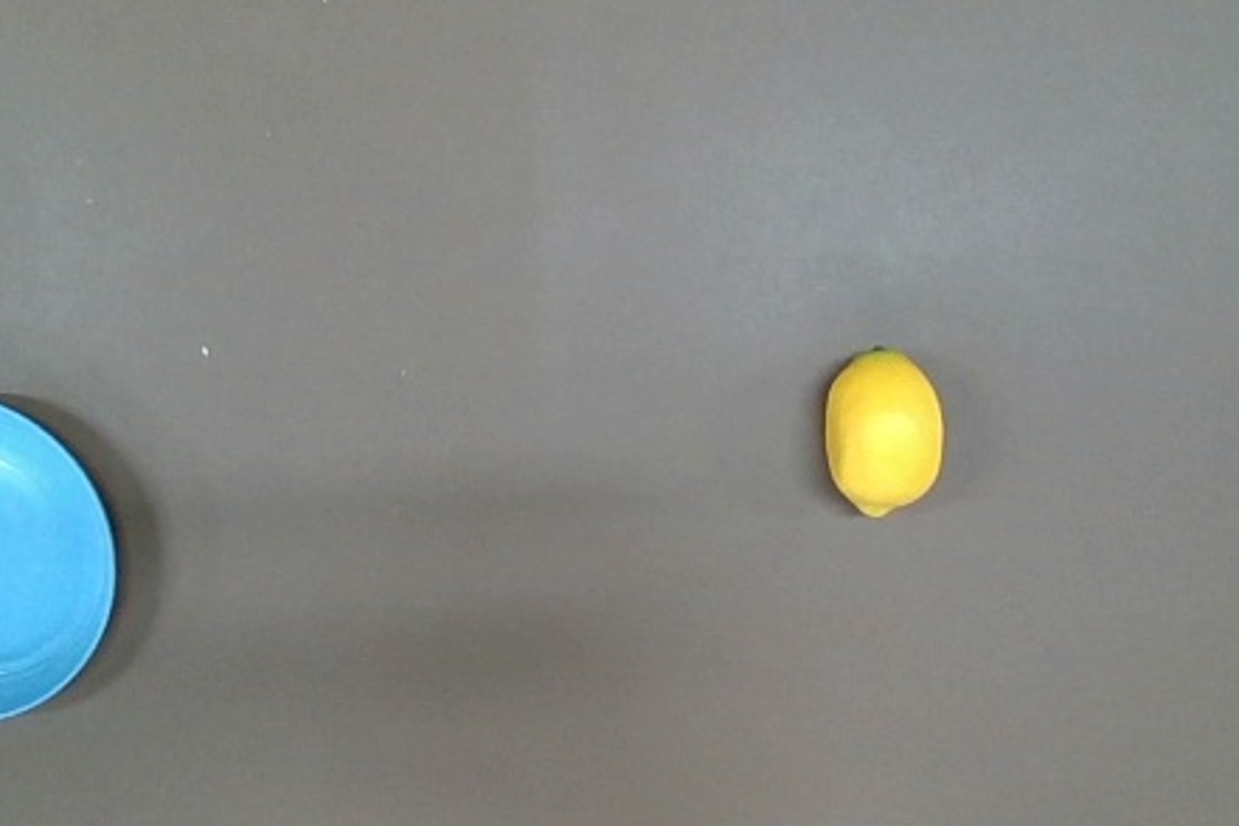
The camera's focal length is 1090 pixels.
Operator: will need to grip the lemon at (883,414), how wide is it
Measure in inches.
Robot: Close to 2.4 inches.
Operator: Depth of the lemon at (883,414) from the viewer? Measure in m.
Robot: Estimated at 0.567 meters.
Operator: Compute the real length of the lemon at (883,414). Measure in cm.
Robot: Approximately 8.7 centimeters.
